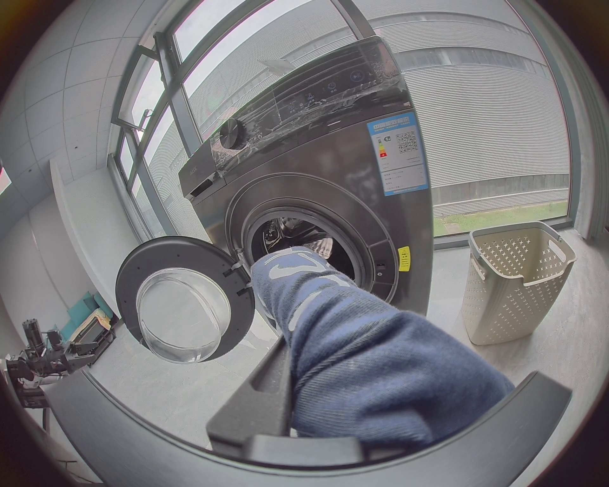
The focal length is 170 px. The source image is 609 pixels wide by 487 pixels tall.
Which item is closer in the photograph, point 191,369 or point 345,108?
point 345,108

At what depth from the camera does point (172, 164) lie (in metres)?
1.396

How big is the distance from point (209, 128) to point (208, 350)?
1538 mm

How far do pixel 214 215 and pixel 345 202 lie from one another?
35.7cm

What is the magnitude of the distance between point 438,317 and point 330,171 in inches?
28.88

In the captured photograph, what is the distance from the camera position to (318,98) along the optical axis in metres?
0.185

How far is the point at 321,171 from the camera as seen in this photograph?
0.826 feet

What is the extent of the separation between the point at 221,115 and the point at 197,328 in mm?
1405

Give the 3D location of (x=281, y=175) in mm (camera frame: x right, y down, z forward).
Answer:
(-42, -123, 283)

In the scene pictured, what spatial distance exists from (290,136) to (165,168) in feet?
7.269

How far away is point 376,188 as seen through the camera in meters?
0.230

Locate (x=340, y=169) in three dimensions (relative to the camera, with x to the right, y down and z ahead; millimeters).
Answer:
(56, -114, 237)

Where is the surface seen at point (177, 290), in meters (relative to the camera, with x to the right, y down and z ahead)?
(-0.343, 0.128, 0.370)

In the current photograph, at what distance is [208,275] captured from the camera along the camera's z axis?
1.390ft

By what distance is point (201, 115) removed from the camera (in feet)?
3.425

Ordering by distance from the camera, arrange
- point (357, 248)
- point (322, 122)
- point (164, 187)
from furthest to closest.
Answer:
point (164, 187)
point (357, 248)
point (322, 122)

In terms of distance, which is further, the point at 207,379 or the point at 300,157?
the point at 207,379

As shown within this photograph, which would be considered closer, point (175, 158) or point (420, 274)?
point (420, 274)

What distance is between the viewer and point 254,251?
0.454 m

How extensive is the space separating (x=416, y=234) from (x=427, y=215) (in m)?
0.037

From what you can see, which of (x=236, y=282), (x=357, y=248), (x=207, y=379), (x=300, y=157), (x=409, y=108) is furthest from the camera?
(x=207, y=379)

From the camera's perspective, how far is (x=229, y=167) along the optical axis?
0.309 meters

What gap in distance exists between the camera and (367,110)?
0.176 metres
